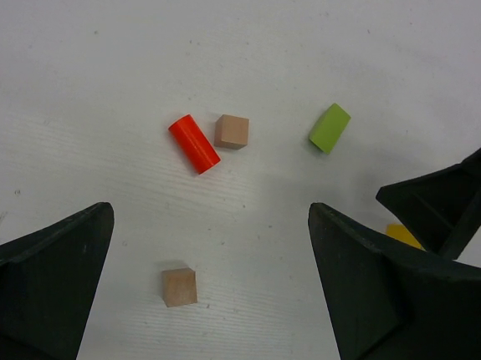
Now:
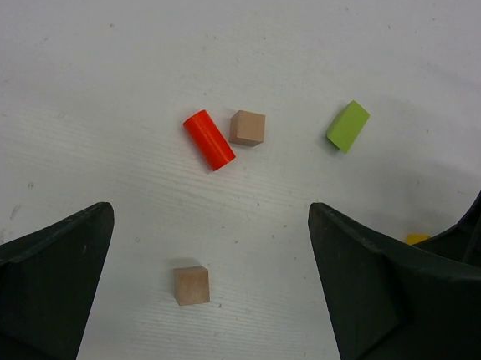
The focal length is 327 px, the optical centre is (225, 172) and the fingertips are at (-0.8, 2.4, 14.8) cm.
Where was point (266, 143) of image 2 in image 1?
[250, 146]
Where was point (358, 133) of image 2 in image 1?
[340, 135]
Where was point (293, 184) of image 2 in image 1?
[277, 185]
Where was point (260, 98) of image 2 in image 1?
[244, 102]
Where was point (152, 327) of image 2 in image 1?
[141, 329]
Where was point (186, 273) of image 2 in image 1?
[174, 275]
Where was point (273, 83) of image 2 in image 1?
[256, 88]
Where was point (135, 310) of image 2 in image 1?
[123, 313]
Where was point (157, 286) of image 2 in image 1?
[145, 288]
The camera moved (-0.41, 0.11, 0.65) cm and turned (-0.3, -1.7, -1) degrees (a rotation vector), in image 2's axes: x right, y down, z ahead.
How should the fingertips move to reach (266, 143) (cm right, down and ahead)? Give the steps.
In image 1: (250, 146)
Lens distortion: small
Without the rotation = (250, 146) rotated by (0.3, 1.7, 1) degrees = (260, 145)
Shift in x = 260 - 266 = -6 px, too small to triangulate
Depth ≈ 31.2 cm
Right of the camera = (x - centre x) * depth / focal length = (266 - 225) * 31.2 / 327 = 3.9 cm
Down from the camera = (y - centre y) * depth / focal length = (143 - 172) * 31.2 / 327 = -2.8 cm
From the fingertips = (right, down, depth) - fingertips = (3.9, -2.8, 31.2) - (-0.8, 2.4, 14.8) = (4.7, -5.2, 16.4) cm
If I closed now, would that point be between the fingertips? no
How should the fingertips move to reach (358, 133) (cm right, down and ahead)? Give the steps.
In image 1: (340, 135)
Lens distortion: small
Without the rotation = (340, 135) rotated by (0.3, 1.7, 1) degrees = (352, 135)
Shift in x = 352 - 358 = -6 px, too small to triangulate
Depth ≈ 32.6 cm
Right of the camera ≈ 13.4 cm
Down from the camera ≈ -4.0 cm
From the fingertips = (right, down, depth) - fingertips = (13.4, -4.0, 32.6) - (-0.8, 2.4, 14.8) = (14.2, -6.4, 17.8) cm
If I closed now, would that point be between the fingertips? no
